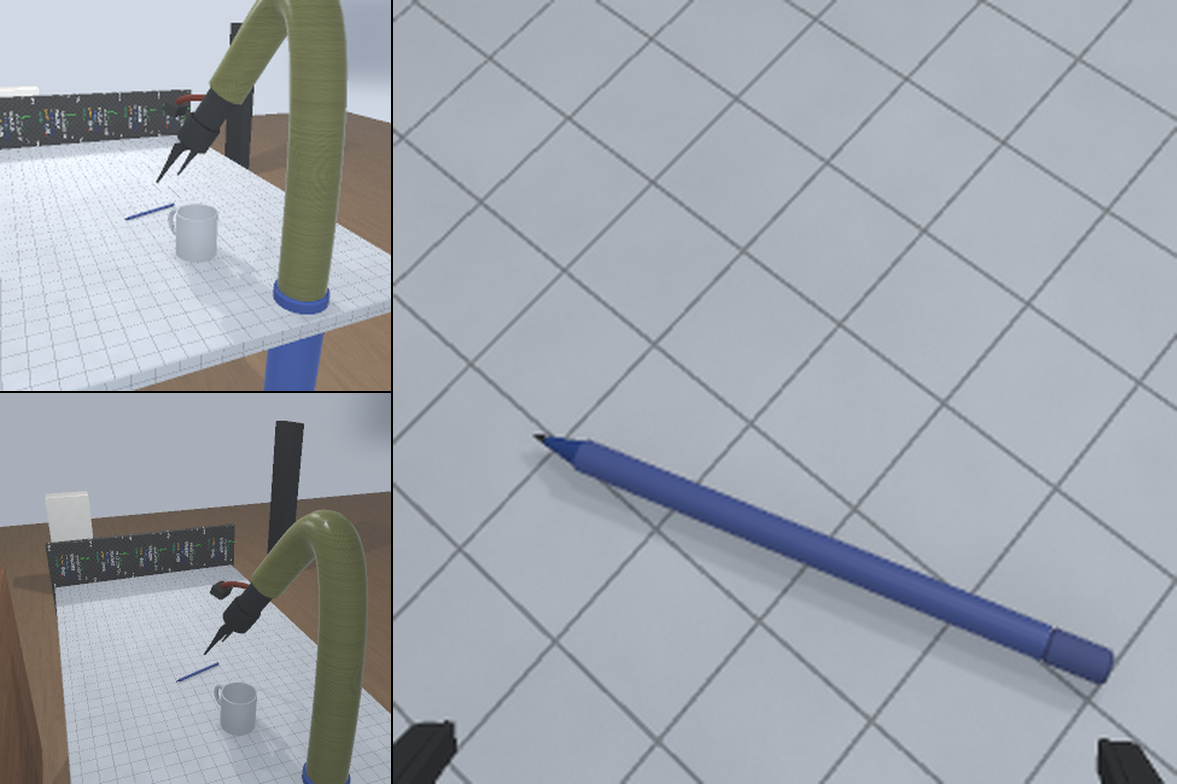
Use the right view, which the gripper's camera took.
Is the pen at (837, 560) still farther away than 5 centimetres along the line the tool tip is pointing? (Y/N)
Y
